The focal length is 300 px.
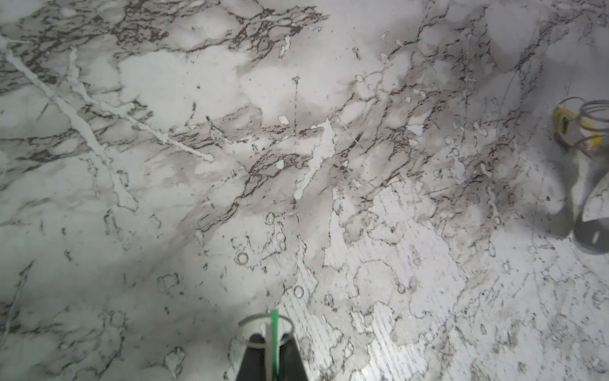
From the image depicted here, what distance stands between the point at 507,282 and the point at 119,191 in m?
0.221

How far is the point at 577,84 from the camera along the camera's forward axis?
0.281 metres

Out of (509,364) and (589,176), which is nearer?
(509,364)

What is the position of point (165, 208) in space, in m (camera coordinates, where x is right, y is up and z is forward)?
(-0.062, -0.008, 0.129)

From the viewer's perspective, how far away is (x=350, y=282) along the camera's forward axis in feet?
0.518

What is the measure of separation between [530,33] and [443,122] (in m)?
0.141

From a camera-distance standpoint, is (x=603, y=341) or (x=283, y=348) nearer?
(x=283, y=348)

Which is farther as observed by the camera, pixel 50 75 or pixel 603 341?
pixel 603 341

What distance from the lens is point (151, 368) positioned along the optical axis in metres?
0.115

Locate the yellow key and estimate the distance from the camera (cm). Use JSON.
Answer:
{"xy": [574, 124], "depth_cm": 26.5}

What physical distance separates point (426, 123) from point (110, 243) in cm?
18.9

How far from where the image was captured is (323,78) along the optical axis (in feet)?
0.585

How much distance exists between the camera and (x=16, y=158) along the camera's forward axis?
10.9 centimetres

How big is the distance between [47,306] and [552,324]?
0.269 m

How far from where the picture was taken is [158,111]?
0.136 m

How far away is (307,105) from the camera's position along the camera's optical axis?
170mm

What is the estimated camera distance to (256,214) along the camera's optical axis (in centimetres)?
14.5

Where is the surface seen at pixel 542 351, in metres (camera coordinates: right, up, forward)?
(0.138, -0.088, 0.200)
